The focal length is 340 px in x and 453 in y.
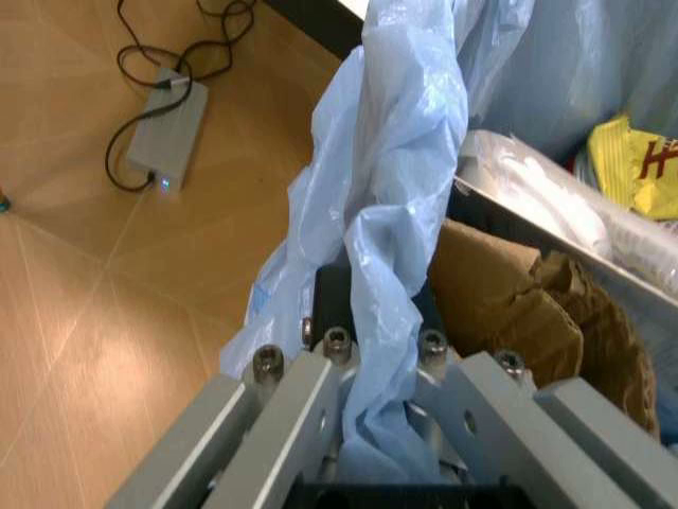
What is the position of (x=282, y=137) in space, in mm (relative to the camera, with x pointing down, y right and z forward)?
(-291, -181, 1131)

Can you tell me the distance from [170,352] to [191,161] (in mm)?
407

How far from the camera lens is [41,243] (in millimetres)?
787

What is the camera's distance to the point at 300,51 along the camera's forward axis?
1272mm

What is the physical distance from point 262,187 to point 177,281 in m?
0.322

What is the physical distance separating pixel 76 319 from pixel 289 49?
0.924 m

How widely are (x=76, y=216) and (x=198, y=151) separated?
12.81 inches

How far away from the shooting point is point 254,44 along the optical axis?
1.194 metres

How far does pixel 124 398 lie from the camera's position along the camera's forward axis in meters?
0.764

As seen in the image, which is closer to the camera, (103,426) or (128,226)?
(103,426)

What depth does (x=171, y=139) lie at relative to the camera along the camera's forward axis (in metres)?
0.941

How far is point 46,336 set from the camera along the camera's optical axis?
0.742 metres

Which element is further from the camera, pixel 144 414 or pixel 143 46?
pixel 143 46

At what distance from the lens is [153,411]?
77.6cm

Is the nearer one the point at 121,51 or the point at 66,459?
the point at 66,459

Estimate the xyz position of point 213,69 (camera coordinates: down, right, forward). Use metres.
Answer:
(-0.446, -0.396, 1.099)

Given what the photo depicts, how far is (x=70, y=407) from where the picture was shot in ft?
2.369
